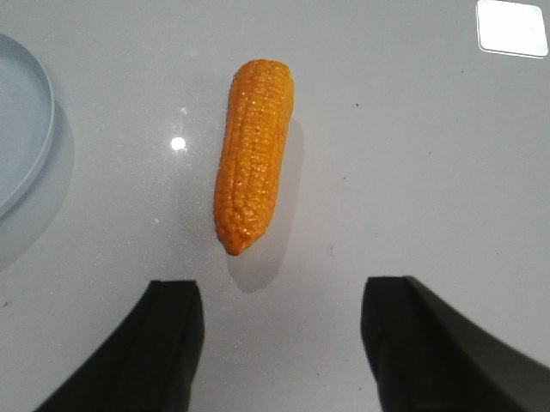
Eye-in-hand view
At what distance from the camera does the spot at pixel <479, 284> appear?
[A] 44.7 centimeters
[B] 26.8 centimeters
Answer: B
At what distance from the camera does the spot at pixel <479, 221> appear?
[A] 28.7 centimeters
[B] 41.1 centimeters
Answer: A
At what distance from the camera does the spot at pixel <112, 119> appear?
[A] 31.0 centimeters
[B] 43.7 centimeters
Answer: A
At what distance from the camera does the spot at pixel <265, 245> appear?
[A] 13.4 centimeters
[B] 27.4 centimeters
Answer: B
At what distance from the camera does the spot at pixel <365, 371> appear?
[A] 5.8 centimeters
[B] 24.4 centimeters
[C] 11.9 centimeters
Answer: B
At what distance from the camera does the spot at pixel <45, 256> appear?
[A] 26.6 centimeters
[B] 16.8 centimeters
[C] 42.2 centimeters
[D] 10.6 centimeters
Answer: A
